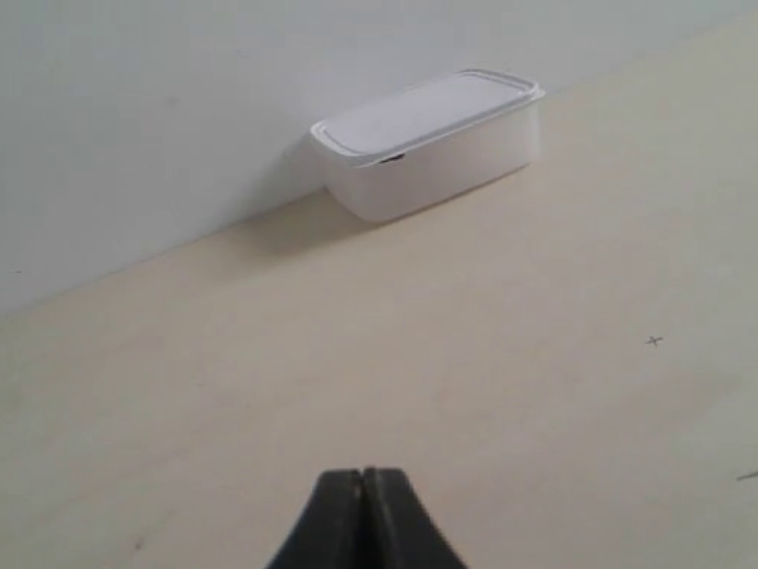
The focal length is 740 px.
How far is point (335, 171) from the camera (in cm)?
64.0
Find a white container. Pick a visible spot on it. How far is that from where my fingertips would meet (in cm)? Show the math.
Where the fingertips would meet: pixel (364, 524), depth ≈ 12.0 cm
White container: pixel (409, 150), depth ≈ 58.5 cm
Ahead = object depth - fingertip depth = 58.5 - 12.0 = 46.5 cm
Right of the fingertips ≈ 4.1 cm
Down from the fingertips ≈ -17.1 cm
Straight-line distance = √(ahead² + right² + down²) = √(46.5² + 4.1² + (-17.1)²) = 49.7 cm
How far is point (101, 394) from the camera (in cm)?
50.3
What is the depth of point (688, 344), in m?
0.403
